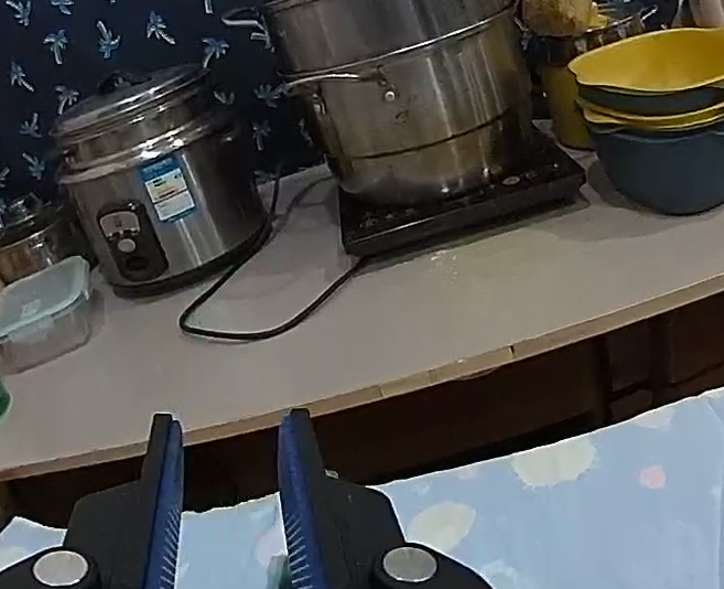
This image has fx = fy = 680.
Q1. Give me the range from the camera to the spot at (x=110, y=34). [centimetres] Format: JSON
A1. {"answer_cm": 97.4}

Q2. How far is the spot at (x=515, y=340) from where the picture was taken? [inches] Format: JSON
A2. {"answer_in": 22.3}

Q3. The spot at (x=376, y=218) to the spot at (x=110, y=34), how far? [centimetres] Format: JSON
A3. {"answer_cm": 56.3}

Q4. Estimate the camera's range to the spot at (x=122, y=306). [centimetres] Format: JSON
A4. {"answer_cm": 87.7}

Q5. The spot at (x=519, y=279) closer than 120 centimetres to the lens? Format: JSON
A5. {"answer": true}

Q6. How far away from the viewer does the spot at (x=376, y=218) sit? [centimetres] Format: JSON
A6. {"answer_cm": 75.9}

